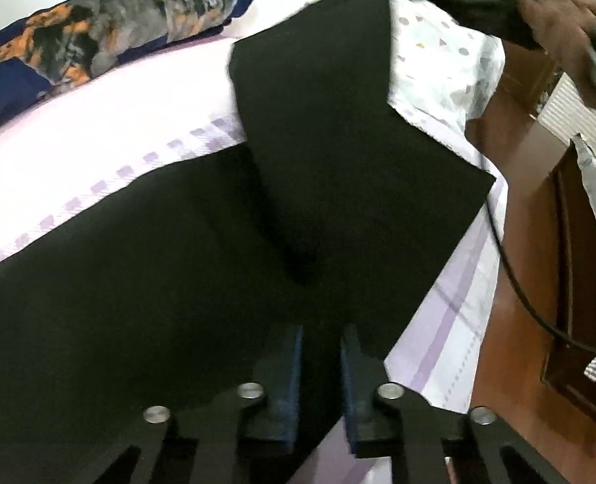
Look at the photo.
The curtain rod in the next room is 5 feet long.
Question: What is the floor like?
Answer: Reddish-brown and shiny, like wood

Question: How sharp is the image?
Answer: Somewhat soft and grainy

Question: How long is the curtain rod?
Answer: The curtain rod is 5 feet long.

Question: camera to the point at 522,215 distance pls
No need to be exact.
Answer: Around 115 cm.

Question: Between the point at 84,150 and the black pants at 119,303, which is further from where the shot was taken?
Answer: My answer is the point at 84,150.

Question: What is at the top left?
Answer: A dark blue patterned cushion or pillow

